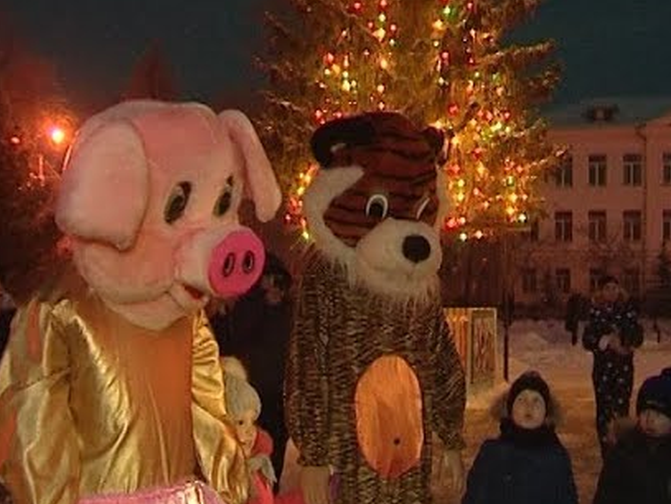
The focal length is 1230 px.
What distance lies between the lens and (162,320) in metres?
3.66

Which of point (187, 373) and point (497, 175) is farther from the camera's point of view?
point (497, 175)

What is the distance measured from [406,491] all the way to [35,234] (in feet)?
47.9

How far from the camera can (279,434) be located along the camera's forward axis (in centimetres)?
754

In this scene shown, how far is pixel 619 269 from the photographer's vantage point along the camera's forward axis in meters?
37.6

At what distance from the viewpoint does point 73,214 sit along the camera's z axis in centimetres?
341

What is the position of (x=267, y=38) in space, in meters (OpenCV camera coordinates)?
(-0.86, -2.74, 15.96)

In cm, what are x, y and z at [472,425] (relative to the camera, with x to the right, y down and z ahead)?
(138, 175, 1228)

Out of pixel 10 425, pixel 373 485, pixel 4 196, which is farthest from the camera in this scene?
pixel 4 196

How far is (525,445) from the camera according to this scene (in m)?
4.72

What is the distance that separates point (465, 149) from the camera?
12.8 m

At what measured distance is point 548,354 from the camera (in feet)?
74.1

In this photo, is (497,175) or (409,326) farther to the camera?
(497,175)

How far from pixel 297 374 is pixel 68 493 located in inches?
44.8

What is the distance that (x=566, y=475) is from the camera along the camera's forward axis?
4.69 meters

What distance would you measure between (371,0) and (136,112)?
30.9 feet

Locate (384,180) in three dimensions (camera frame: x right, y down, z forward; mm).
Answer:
(176, -254, 4374)

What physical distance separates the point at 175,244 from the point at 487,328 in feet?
39.1

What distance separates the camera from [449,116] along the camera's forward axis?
41.9 ft

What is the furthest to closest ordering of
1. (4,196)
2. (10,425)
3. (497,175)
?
(4,196), (497,175), (10,425)

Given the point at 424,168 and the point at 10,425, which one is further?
the point at 424,168

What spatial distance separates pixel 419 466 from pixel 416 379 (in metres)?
0.31

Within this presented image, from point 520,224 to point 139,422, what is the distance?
413 inches
